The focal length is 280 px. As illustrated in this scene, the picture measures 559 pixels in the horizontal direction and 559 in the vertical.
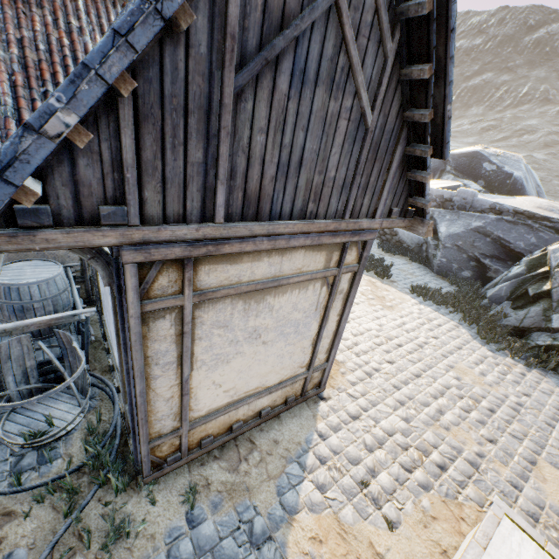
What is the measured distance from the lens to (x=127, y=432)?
3.62 m

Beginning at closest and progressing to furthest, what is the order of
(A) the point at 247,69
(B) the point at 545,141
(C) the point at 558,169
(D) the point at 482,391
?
(A) the point at 247,69
(D) the point at 482,391
(C) the point at 558,169
(B) the point at 545,141

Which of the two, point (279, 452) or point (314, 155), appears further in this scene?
point (279, 452)

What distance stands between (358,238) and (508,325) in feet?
23.4

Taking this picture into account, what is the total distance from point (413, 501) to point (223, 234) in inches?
163

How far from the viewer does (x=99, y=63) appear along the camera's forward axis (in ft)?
3.97

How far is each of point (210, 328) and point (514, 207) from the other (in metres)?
13.3

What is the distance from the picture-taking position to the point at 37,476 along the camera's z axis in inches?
126

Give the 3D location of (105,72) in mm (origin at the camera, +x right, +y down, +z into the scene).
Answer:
(-766, -912, 1229)

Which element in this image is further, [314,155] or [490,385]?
[490,385]

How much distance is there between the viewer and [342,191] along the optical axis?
3.08 metres

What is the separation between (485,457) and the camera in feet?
14.3

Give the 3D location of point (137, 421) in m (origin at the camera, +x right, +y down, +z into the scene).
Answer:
(-1.44, 1.44, 2.83)

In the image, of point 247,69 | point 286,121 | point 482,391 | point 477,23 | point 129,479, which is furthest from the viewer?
point 477,23

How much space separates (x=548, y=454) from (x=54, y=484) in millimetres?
7139

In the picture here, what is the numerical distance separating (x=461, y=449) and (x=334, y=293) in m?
3.33

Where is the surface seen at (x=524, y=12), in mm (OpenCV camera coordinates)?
(59935, -65277, 68375)

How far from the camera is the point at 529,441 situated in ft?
15.6

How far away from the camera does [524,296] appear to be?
327 inches

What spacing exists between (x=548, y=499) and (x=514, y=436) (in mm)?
993

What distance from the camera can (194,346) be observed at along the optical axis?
281 cm

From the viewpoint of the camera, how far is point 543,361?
6867 millimetres
